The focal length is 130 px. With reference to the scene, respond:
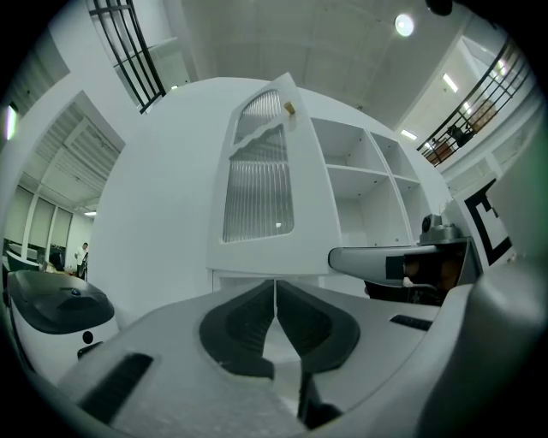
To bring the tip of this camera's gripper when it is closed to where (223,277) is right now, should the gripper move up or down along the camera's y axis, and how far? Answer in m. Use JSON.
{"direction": "down", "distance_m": 0.100}

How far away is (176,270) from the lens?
0.434 m

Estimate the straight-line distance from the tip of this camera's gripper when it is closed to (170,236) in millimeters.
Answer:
597

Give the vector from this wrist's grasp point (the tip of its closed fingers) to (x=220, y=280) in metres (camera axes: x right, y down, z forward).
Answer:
(-0.145, 0.105, 0.183)

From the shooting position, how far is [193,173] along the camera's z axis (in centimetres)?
59.5

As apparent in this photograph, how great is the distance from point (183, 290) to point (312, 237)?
0.553m

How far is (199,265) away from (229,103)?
1264mm

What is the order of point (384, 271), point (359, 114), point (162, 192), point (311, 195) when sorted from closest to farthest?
1. point (384, 271)
2. point (311, 195)
3. point (162, 192)
4. point (359, 114)

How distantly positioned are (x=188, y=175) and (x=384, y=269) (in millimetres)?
786

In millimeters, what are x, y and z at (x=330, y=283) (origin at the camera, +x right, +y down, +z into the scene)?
(257, 306, 532)

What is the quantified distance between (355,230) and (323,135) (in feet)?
1.777

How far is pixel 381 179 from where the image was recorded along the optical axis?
47.3cm

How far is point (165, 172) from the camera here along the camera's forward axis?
589 mm

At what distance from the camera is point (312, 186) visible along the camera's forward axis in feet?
0.601

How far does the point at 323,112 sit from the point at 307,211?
1351mm

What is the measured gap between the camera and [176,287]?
41.3cm

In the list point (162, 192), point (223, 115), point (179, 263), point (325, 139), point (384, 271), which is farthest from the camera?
point (223, 115)

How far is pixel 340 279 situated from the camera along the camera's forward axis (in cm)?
54.1

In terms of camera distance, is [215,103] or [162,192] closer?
[162,192]

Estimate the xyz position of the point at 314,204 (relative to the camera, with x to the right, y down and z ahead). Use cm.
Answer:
(5.5, -1.7, 17.5)

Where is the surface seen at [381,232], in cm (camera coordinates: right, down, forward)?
(49.8, 7.0, 50.5)

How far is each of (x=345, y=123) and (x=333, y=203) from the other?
67.3 centimetres

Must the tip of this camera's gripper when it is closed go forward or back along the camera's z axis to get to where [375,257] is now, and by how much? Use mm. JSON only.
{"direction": "back", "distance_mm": 19}

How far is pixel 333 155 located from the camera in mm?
750

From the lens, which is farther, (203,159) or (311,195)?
(203,159)

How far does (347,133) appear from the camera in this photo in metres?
0.589

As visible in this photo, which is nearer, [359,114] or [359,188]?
[359,188]
